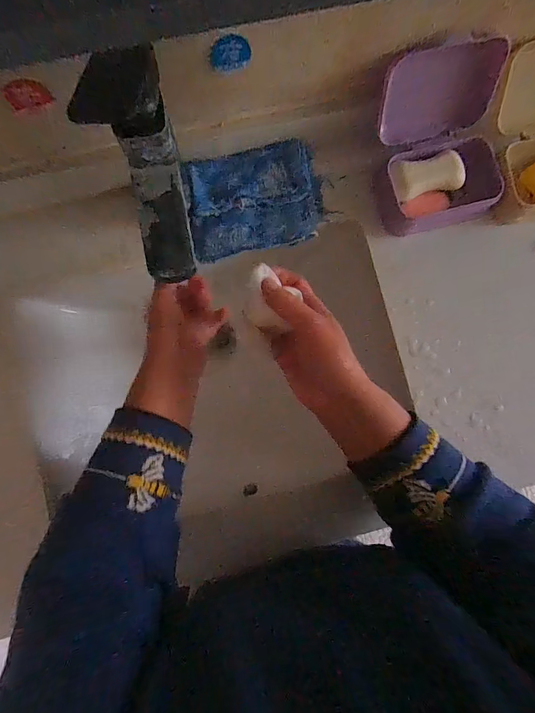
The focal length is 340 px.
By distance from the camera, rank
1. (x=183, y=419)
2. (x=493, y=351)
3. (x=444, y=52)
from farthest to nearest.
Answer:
(x=493, y=351), (x=444, y=52), (x=183, y=419)

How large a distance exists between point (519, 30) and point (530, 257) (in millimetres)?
234

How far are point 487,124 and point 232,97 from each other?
0.963ft

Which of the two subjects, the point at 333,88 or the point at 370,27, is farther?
the point at 333,88

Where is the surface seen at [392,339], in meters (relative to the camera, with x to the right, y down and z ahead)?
(0.151, -0.021, 0.416)

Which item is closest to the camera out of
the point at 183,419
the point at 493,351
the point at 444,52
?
the point at 183,419

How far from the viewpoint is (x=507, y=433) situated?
1.341 feet

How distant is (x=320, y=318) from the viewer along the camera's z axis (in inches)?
11.22

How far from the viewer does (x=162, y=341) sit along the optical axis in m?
0.328

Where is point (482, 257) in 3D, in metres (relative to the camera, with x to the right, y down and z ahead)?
(0.266, -0.123, 0.427)

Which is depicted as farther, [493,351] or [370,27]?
[493,351]

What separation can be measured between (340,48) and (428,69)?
9.6 cm

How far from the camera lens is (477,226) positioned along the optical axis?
16.35 inches

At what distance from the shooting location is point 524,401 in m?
0.416

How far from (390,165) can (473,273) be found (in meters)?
0.164

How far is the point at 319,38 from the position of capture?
353mm

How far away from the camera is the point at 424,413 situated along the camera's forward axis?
0.404 metres

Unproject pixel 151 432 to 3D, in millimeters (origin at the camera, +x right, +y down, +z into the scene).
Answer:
(-98, 64, 293)

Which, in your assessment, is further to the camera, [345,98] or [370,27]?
[345,98]

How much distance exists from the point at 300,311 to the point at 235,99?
10.46 inches

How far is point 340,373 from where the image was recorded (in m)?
0.287

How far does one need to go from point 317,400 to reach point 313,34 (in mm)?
369

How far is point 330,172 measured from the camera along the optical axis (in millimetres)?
424
